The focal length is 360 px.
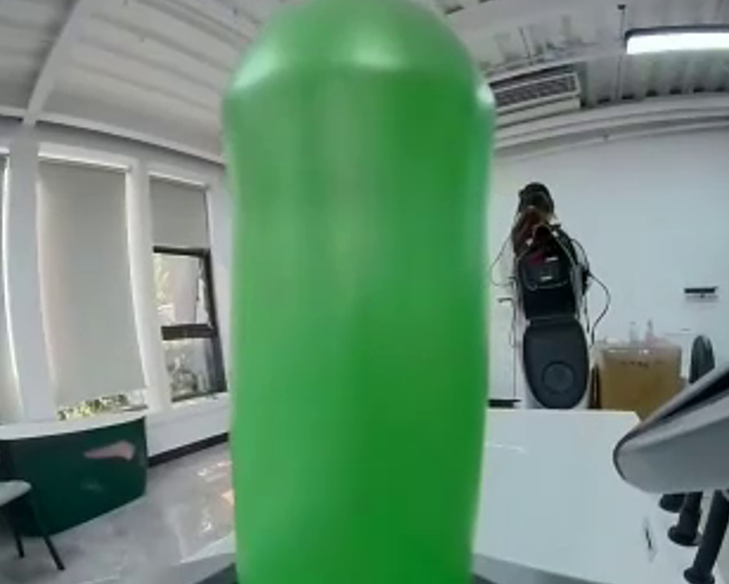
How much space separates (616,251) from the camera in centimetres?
288.4

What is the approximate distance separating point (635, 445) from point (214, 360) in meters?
3.582

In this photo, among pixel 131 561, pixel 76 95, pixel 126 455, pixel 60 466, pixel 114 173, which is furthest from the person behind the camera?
pixel 114 173

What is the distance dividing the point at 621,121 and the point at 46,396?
4656 millimetres

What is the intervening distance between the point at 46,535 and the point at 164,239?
2545mm

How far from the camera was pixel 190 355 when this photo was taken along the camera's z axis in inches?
123.88

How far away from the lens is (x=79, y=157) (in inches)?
91.65

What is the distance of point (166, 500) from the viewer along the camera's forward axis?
1.668 meters

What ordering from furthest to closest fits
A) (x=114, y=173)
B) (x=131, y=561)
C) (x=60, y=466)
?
(x=114, y=173), (x=60, y=466), (x=131, y=561)

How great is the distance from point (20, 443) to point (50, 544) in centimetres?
49.0

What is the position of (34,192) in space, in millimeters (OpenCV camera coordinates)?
(-2253, -839, 1974)

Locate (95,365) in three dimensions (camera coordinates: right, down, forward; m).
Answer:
(-2.009, 0.459, 2.225)

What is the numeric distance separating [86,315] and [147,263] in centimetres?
64.9

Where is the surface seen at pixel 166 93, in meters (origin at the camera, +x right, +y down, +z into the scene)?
(-1.422, -1.568, 2.423)

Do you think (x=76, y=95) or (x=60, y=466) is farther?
(x=76, y=95)

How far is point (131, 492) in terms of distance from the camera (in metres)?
1.662

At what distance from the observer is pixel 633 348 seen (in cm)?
221.9

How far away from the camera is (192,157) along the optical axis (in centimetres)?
322.2

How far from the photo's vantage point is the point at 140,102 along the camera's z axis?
95.10 inches

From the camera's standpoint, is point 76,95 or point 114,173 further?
point 114,173

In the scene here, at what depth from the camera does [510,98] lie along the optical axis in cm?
271.7

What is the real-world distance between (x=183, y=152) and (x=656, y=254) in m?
4.232

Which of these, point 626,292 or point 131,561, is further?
point 626,292
